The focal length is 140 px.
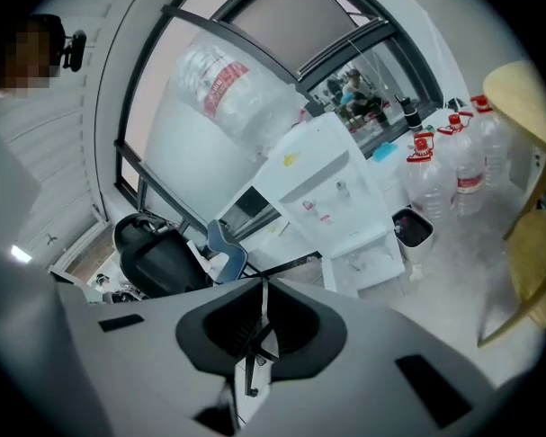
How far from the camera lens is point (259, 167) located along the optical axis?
1.074 m

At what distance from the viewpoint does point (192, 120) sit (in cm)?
87.2

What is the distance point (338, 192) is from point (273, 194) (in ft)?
0.662

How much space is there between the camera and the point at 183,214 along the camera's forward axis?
1468 millimetres

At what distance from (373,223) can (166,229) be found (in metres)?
0.858

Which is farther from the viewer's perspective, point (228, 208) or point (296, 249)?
point (228, 208)

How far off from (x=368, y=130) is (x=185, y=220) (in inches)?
85.16

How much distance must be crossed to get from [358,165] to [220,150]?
1.069 metres

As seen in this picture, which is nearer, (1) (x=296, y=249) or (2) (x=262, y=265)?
(1) (x=296, y=249)

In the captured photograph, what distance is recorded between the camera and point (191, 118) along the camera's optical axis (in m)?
0.863

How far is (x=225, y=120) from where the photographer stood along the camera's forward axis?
339 millimetres

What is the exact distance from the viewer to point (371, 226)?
43.6 centimetres

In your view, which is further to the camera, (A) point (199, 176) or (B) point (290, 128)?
(A) point (199, 176)

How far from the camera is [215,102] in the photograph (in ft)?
0.966

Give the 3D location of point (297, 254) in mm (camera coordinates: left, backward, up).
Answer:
(-201, -1091, -293)

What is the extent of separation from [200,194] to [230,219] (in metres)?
0.487

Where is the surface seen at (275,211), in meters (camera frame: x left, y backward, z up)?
(-0.025, -1.267, 0.064)

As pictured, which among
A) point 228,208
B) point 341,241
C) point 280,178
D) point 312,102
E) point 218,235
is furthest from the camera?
point 228,208

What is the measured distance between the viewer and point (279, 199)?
40.6 cm

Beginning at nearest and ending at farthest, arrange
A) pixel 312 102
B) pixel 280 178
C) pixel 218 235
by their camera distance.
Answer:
1. pixel 280 178
2. pixel 312 102
3. pixel 218 235

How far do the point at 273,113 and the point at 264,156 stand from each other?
5.16 inches

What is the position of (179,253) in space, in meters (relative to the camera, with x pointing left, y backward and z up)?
(0.509, -0.637, -0.193)

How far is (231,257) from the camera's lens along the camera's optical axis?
1.246 meters
